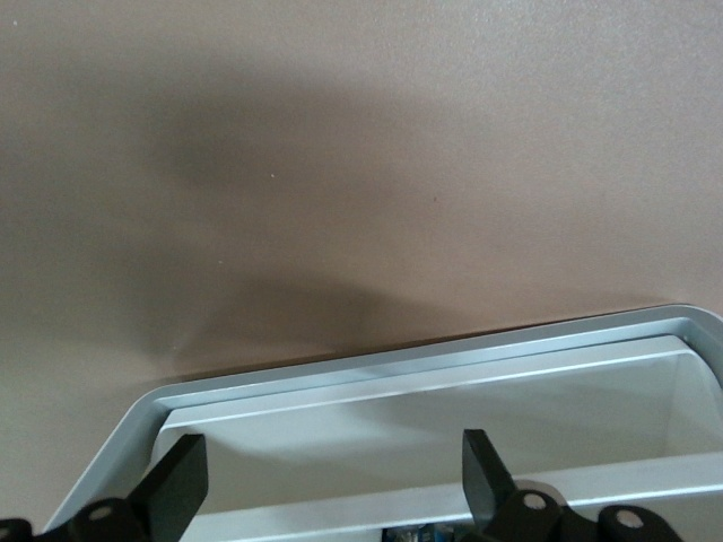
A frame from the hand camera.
How far away does the surface at <202, 268> sit from the point where this was shot? Answer: 8.1 in.
Give an estimate of the distance between the surface at <114, 108> and the surface at <202, 268>. Answer: 2.9 in.
distance camera the surface at <652, 356> Answer: 7.4 in.
Give me the range from the camera to the surface at <164, 244>. Answer: 7.9 in.
Is the surface at <153, 158> less than 3 in out from the lens? Answer: No.
At what distance from the camera does the surface at <618, 384> appear? Answer: 7.7 in.
Report the depth value at the surface at <332, 99>. Answer: 6.6 in.
From this vantage point, how far off is the surface at <114, 108>? Answer: 6.8 in.
